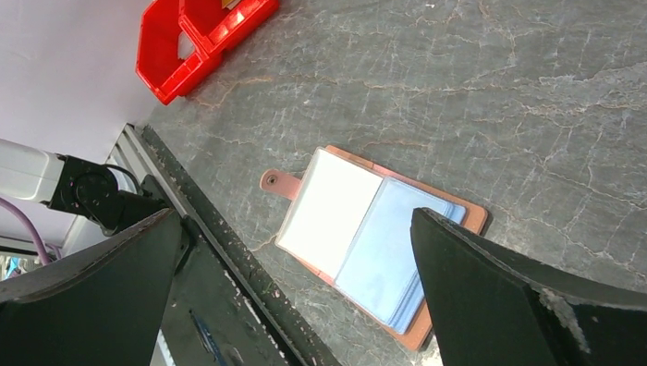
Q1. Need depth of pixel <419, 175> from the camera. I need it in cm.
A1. 30.8 cm.

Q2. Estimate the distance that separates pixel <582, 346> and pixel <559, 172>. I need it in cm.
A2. I get 21.3 cm.

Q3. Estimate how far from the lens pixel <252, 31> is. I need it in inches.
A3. About 21.3 in from the camera.

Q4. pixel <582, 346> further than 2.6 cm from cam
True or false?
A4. true

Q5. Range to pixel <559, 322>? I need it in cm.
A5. Maybe 6.9 cm.

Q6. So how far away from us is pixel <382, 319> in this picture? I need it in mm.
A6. I'd say 280 mm.

